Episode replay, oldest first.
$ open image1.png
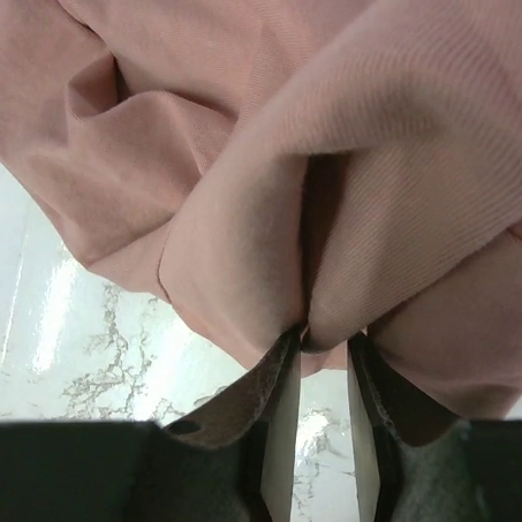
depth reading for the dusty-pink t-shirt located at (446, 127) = 8 centimeters
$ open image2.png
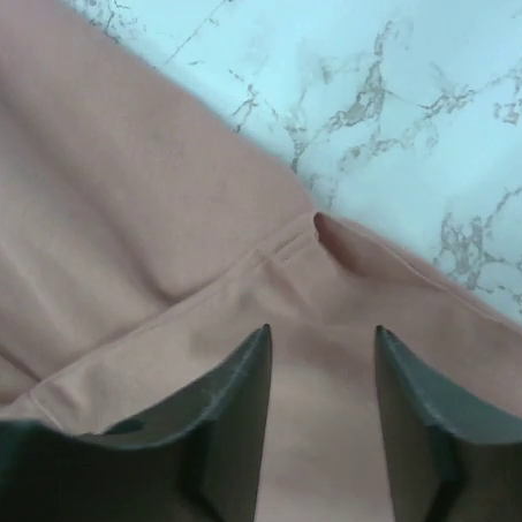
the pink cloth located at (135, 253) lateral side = left
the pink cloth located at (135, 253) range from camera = 19 centimeters
